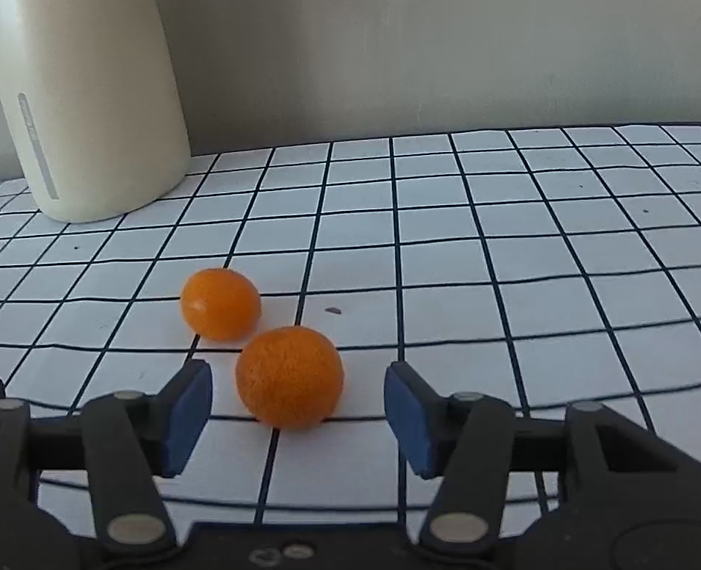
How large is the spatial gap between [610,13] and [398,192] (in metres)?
0.251

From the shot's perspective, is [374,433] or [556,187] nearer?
[374,433]

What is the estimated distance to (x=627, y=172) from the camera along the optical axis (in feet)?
1.103

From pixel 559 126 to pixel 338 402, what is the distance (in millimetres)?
345

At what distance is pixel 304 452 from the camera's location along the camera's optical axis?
7.53 inches

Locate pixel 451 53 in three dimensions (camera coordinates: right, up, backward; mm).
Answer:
(85, 185, -411)

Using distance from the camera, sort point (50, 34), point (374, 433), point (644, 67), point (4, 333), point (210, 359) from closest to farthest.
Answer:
point (374, 433) < point (210, 359) < point (4, 333) < point (50, 34) < point (644, 67)

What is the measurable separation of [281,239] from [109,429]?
24.0 cm

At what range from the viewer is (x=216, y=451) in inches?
7.64

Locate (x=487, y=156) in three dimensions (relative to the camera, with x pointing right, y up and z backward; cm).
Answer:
(10.0, 9.1, -37.8)

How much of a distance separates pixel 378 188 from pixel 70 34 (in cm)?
22.5

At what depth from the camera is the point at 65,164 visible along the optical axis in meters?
0.325

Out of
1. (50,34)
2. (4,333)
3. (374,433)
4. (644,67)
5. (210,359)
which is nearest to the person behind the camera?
(374,433)

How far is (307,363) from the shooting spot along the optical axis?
184 millimetres

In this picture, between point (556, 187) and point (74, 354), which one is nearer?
point (74, 354)

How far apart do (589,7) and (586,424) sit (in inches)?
16.38

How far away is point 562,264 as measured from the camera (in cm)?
26.5

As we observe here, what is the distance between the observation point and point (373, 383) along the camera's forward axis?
0.217 meters

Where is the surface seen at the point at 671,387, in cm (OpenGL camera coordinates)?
(12.9, -4.3, -19.1)

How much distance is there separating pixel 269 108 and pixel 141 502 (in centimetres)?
42.4

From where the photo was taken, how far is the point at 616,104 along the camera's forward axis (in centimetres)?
42.1

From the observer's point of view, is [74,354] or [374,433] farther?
[74,354]

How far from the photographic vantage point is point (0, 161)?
48.1 centimetres
